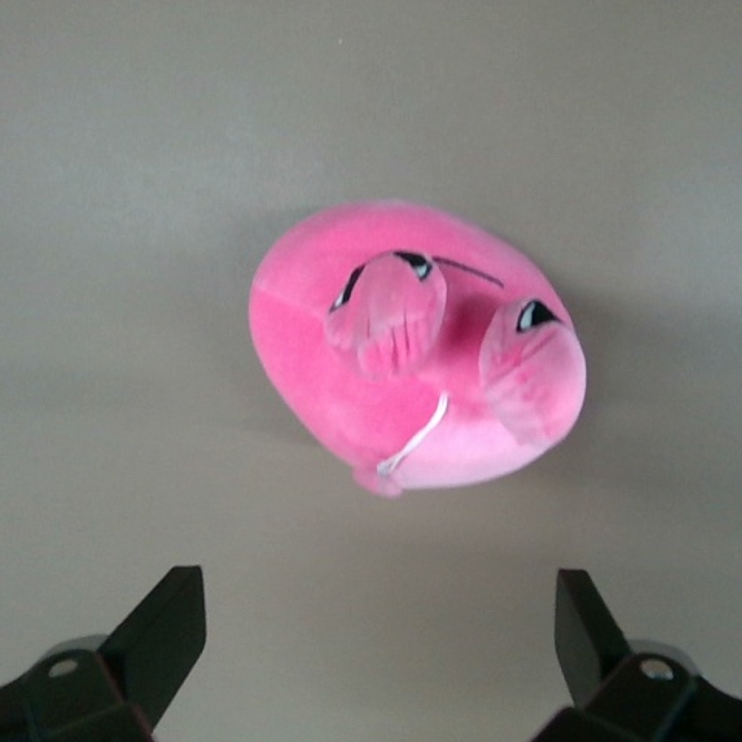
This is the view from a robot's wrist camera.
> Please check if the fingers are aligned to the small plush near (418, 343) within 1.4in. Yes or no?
no
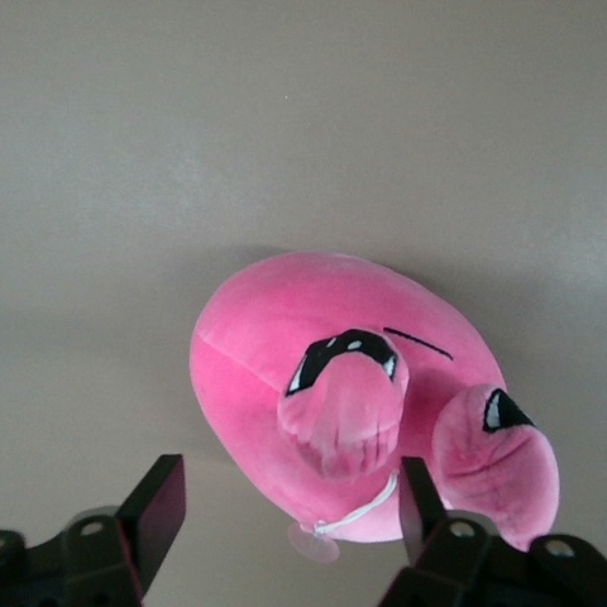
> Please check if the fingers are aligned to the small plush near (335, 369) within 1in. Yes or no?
no
